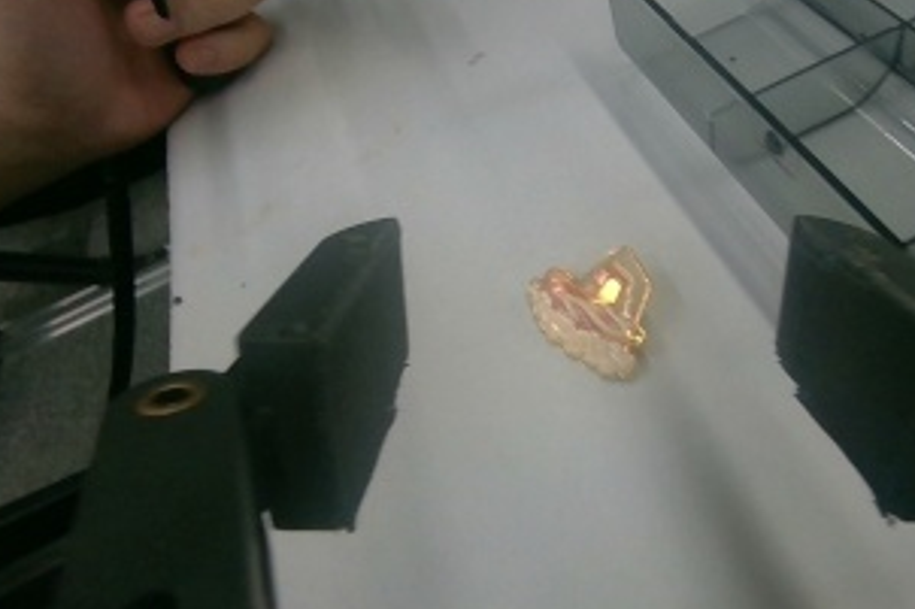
In reality, the small gold-coloured ornament is 2.9 cm wide.
